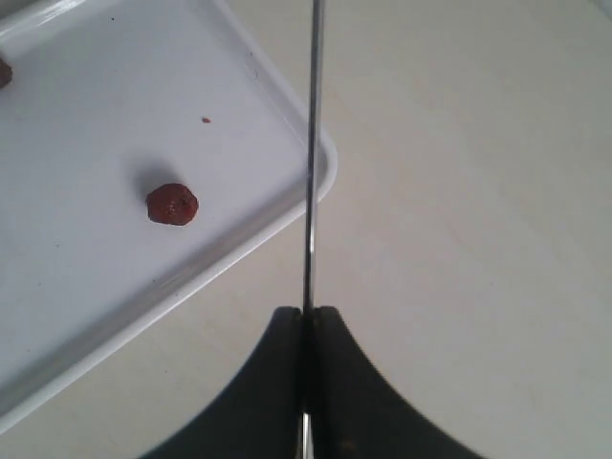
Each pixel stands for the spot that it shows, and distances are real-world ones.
straight-line distance the spot at pixel [33, 13] to the spot at pixel [408, 226]:
26.1 cm
the spot at pixel [373, 343] range from camera:
27.5 cm
estimated depth of the spot at pixel [450, 236]:
29.5 cm
